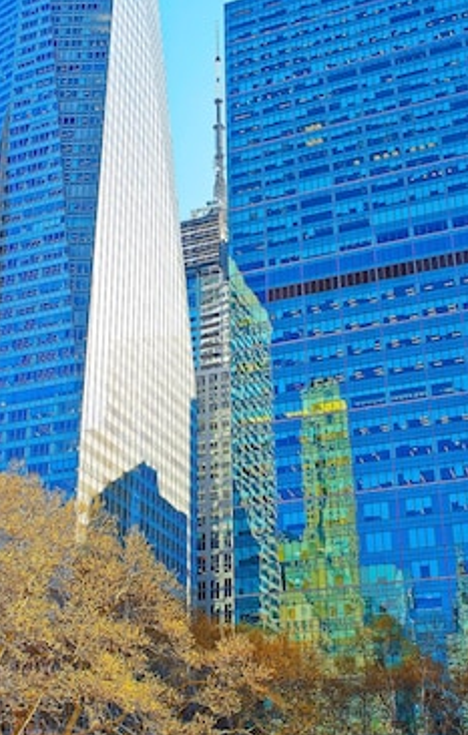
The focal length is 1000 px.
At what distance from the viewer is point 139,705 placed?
132ft

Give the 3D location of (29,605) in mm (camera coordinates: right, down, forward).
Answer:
(-6890, 8010, 33311)

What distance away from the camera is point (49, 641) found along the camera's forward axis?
112 feet

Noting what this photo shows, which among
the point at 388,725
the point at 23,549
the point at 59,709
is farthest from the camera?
the point at 388,725

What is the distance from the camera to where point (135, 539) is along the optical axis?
4621 centimetres

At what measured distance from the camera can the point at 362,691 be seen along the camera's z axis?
65729 millimetres

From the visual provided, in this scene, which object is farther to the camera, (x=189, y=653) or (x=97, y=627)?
(x=189, y=653)

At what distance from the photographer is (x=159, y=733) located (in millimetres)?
41914

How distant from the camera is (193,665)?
1975 inches

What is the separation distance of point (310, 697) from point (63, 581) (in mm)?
26019

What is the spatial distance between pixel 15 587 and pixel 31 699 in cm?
599

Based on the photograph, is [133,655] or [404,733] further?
[404,733]

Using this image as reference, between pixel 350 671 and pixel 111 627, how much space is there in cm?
3989

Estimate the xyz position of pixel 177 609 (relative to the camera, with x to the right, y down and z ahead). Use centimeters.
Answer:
(-277, 1188, 4882)

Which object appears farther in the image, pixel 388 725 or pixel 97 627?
pixel 388 725

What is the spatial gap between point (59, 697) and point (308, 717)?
2559cm

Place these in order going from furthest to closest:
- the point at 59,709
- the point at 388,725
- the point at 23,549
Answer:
the point at 388,725
the point at 59,709
the point at 23,549

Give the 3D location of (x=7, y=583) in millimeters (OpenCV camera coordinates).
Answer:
(-7367, 7017, 32125)

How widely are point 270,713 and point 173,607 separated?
19.1 meters

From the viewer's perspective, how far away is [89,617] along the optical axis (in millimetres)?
37973

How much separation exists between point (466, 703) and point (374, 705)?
22.1 feet

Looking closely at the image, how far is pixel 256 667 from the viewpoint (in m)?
54.0

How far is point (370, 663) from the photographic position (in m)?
76.2
